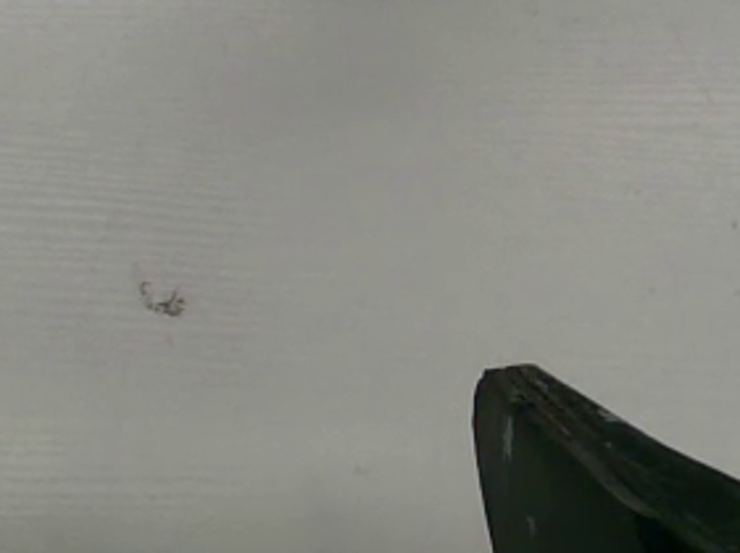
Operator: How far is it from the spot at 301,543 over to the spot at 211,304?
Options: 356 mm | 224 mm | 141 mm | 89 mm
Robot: 89 mm
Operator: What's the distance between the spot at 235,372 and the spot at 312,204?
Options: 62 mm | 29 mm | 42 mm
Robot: 62 mm
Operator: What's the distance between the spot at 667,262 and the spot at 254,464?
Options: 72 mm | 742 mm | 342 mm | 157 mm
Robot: 157 mm
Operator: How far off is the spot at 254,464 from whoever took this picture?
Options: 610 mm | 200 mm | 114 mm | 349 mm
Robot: 349 mm
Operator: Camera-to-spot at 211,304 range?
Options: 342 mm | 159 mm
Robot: 342 mm
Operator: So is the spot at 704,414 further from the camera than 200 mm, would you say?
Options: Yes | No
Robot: Yes
